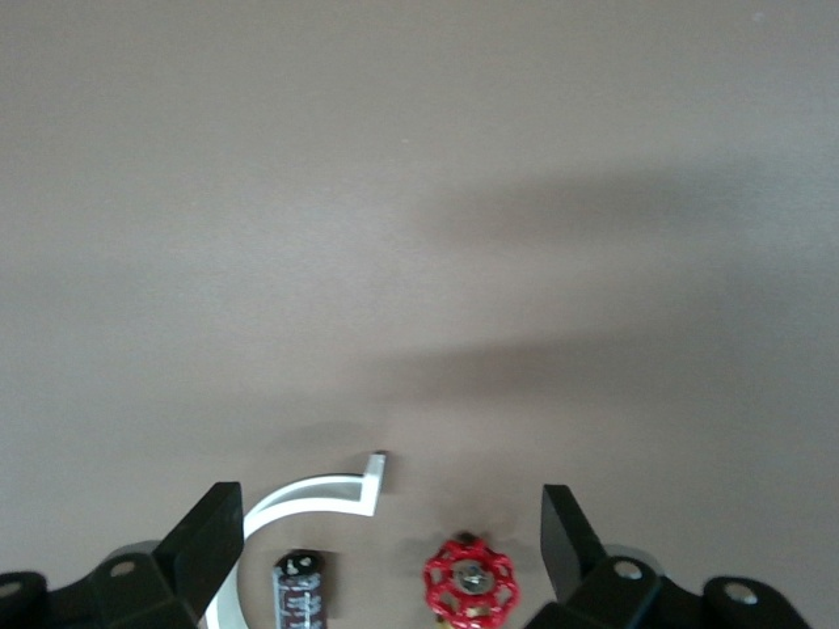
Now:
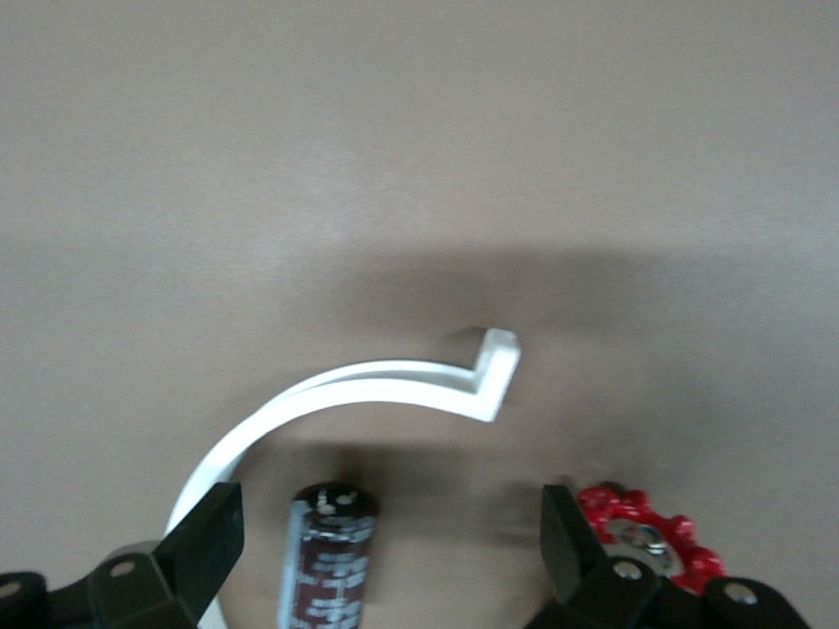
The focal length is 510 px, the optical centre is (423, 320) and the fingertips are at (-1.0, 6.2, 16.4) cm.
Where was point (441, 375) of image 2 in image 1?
[347, 484]
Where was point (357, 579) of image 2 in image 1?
[315, 610]
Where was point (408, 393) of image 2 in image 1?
[323, 504]
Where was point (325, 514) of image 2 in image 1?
[291, 574]
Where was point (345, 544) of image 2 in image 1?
[303, 591]
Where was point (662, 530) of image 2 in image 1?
[486, 565]
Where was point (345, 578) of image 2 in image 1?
[307, 610]
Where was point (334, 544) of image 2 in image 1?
[297, 592]
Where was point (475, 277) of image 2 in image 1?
[358, 421]
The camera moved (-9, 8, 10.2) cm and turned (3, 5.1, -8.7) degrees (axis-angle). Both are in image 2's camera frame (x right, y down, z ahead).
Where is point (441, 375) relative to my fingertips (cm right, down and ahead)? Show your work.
Same point in image 1: (347, 484)
Lens distortion: small
With the camera's turn undone = (347, 484) rotated by (-3, -5.1, 8.7) degrees = (271, 500)
Disparity in x = 271 − 441 = -170 px
Pixels from centre = 271 − 423 = -152 px
Depth = (focal length × move right − pixels from centre × move ahead) / disparity = (510 × (-9) − (-152) × 10.2) / (-170) = (-4590 − (-1550.4)) / (-170) = -3039.6 / (-170) = 17.9 cm
Right of the camera = (x − centre x) × depth / focal length = (441 − 423) × 17.9 / 510 = 0.6 cm
Down from the camera = (y − centre y) × depth / focal length = (375 − 320) × 17.9 / 510 = 1.9 cm
From the fingertips = (right, down, depth) − fingertips = (0.6, 1.9, 17.9) − (-1.0, 6.2, 16.4) = (1.6, -4.3, 1.5) cm
Would closing now pinch that exact spot? no
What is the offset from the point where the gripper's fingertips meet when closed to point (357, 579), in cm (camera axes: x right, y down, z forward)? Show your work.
Same point in image 1: (315, 610)
Lens distortion: small
With the camera's turn undone = (315, 610) rotated by (-3, -5.1, 8.7) degrees = (215, 630)
Disparity in x = 215 − 357 = -142 px
Pixels from centre = 215 − 423 = -208 px
Depth = (focal length × move right − pixels from centre × move ahead) / disparity = (510 × (-9) − (-208) × 10.2) / (-142) = (-4590 − (-2121.6)) / (-142) = -2468.4 / (-142) = 17.4 cm
Right of the camera = (x − centre x) × depth / focal length = (357 − 423) × 17.4 / 510 = -2.3 cm
Down from the camera = (y − centre y) × depth / focal length = (579 − 320) × 17.4 / 510 = 8.8 cm
From the fingertips = (right, down, depth) − fingertips = (-2.3, 8.8, 17.4) − (-1.0, 6.2, 16.4) = (-1.3, 2.6, 1.0) cm
Would closing now pinch that exact spot? no
